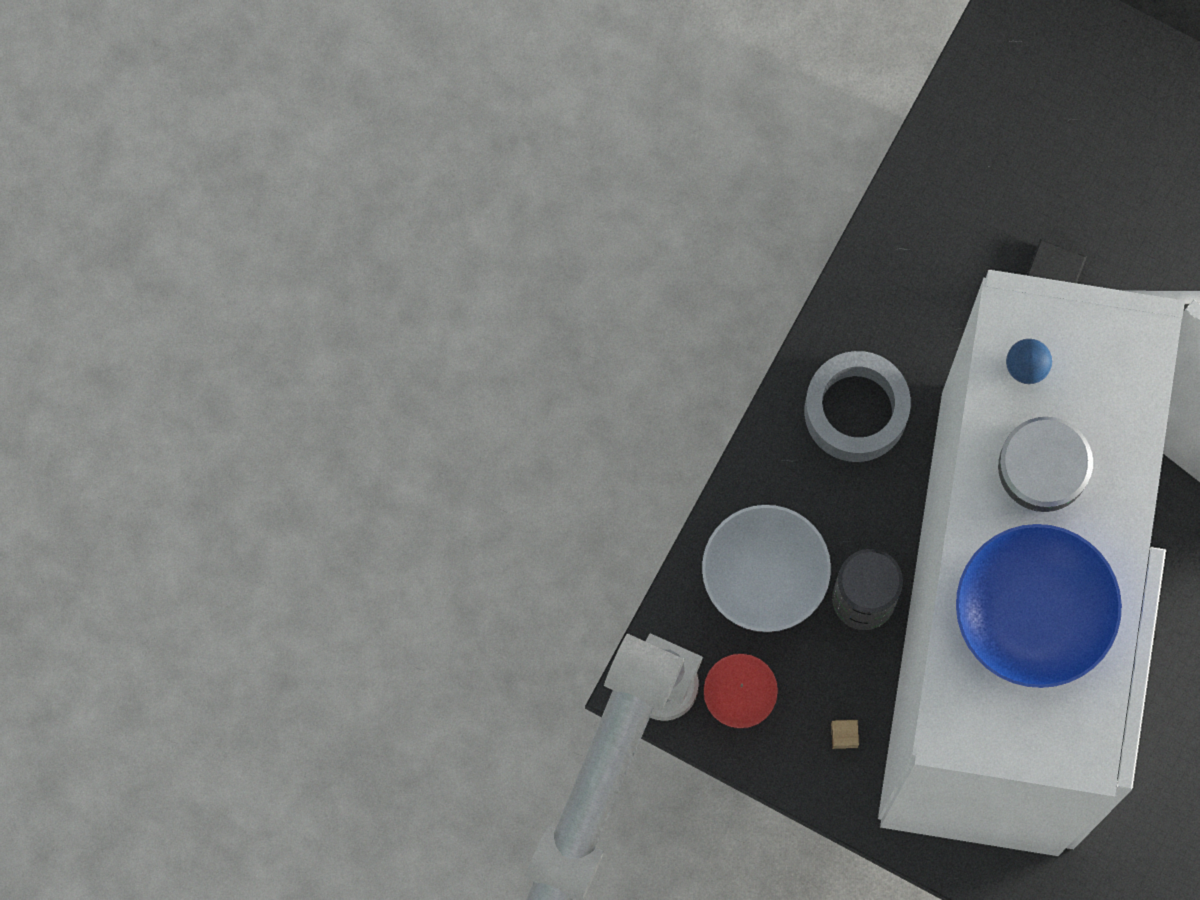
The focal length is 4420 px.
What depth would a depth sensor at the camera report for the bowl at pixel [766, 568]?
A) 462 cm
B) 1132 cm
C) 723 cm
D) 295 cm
A
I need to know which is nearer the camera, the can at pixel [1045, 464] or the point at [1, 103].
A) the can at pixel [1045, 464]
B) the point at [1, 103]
A
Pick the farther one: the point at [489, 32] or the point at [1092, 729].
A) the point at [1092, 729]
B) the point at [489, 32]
B
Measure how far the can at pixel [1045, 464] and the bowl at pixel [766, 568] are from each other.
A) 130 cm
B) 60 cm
B
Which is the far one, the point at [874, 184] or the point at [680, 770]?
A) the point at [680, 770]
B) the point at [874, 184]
A
